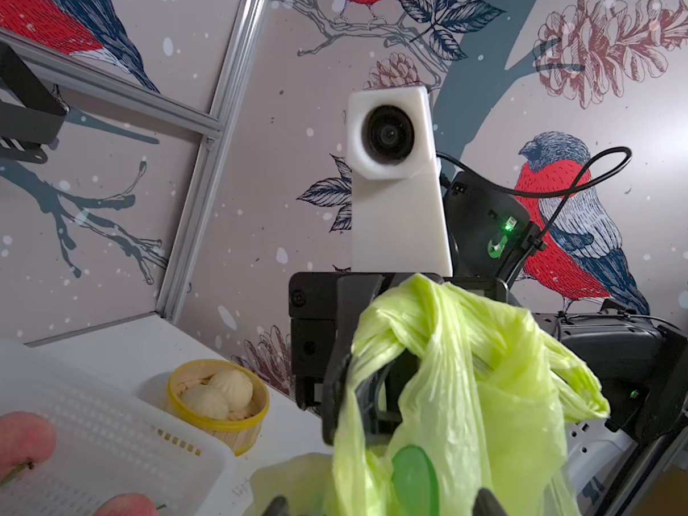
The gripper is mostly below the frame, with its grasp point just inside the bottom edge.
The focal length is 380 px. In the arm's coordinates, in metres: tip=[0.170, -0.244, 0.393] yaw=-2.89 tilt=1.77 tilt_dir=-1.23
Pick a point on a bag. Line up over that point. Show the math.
Bag: pixel (469, 407)
Going straight down, the gripper lands at: (375, 509)
Offset right in the image ≈ 0.020 m
Offset up in the image ≈ 0.021 m
Image right, in the arm's axes = (cos(yaw), sin(yaw)) = (cos(-2.89), sin(-2.89)) = (-0.969, -0.249)
Image up, in the arm's axes = (-sin(yaw), cos(yaw)) = (0.249, -0.969)
Move = offset right · image right + offset up · image up = 0.020 · (-0.969, -0.249) + 0.021 · (0.249, -0.969) = (-0.014, -0.025) m
Goal = tip + move = (0.170, -0.244) + (-0.014, -0.025) = (0.156, -0.269) m
Length of the move = √((-0.014)² + (-0.025)²) = 0.029 m
Lined up already (within 0.02 m)? 0.029 ≥ 0.02, so no
